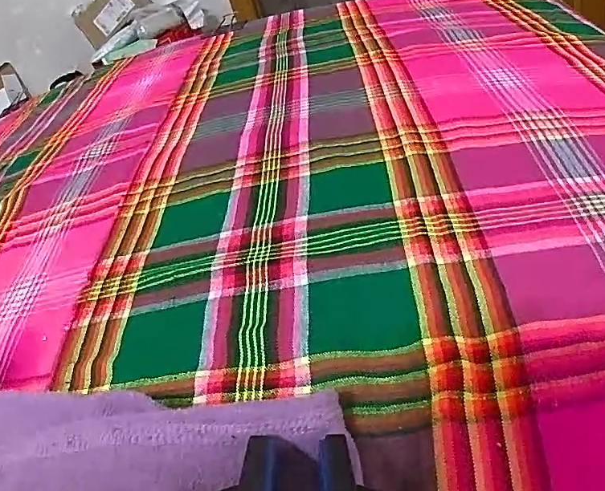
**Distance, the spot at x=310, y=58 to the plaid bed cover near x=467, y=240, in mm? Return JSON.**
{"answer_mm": 245}

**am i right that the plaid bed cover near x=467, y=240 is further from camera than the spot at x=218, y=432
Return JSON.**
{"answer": true}

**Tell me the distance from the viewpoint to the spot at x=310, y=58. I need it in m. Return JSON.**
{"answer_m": 0.366}

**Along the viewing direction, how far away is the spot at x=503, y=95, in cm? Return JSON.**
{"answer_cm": 25.9}

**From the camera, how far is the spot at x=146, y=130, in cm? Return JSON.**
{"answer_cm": 34.0}

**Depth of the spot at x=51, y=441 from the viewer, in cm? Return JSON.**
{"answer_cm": 13.4}

